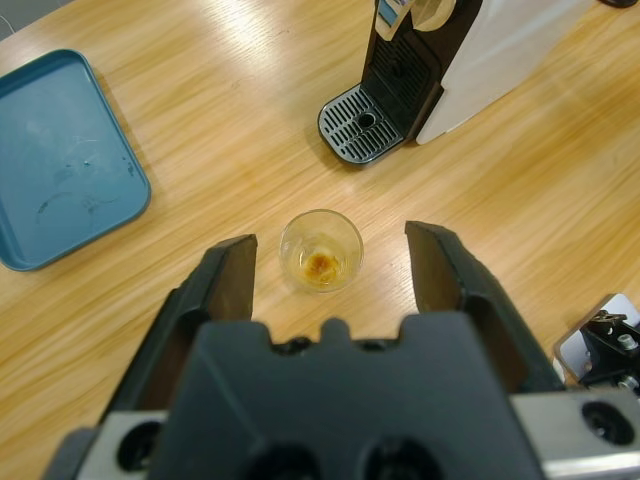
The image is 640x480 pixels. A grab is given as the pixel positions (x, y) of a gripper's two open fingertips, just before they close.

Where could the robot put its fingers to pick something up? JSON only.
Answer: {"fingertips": [[332, 202], [364, 278]]}

